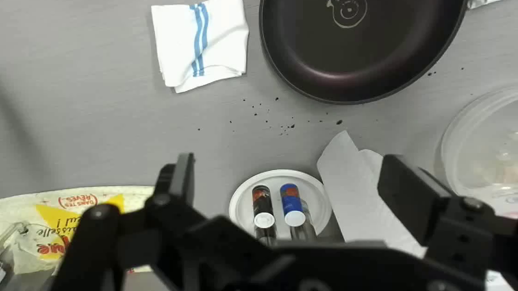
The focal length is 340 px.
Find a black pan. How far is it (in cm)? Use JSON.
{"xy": [393, 39], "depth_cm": 58.3}
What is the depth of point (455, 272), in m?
0.079
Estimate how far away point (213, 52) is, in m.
0.618
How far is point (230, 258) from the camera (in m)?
0.083
